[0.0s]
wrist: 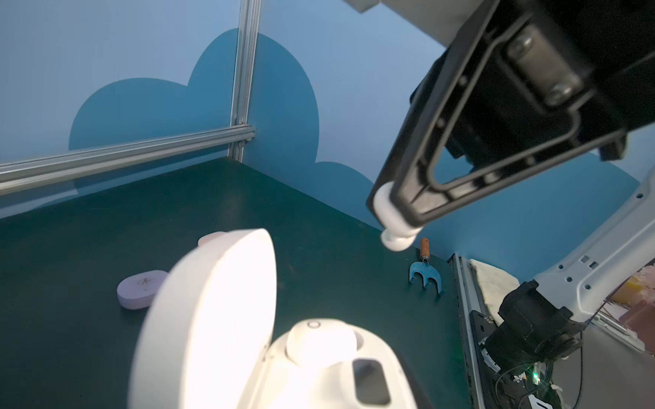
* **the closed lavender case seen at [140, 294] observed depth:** 29.9 cm.
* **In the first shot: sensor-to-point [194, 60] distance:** 57.5 cm.
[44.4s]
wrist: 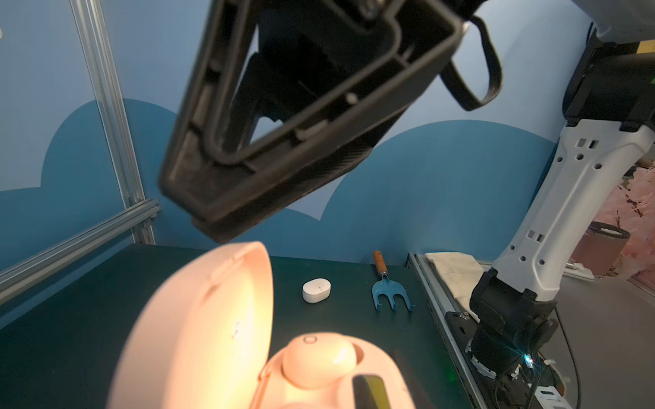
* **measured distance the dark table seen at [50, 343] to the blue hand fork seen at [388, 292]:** 57.6 cm.
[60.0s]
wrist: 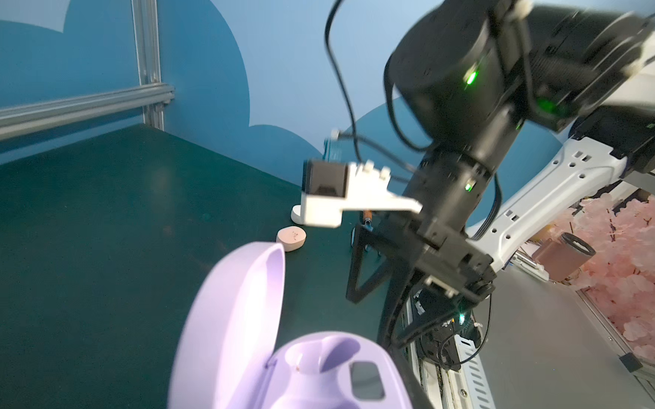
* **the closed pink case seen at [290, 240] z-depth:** 45.9 cm.
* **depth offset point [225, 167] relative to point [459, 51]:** 48.0 cm.
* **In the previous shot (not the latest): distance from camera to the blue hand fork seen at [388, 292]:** 52.1 cm.
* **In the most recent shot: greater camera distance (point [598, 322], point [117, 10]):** Point [598, 322].
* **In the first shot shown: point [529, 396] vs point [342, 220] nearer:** Point [529, 396].
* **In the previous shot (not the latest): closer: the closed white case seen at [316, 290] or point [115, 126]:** The closed white case seen at [316, 290].
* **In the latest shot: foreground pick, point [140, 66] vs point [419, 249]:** Point [419, 249].
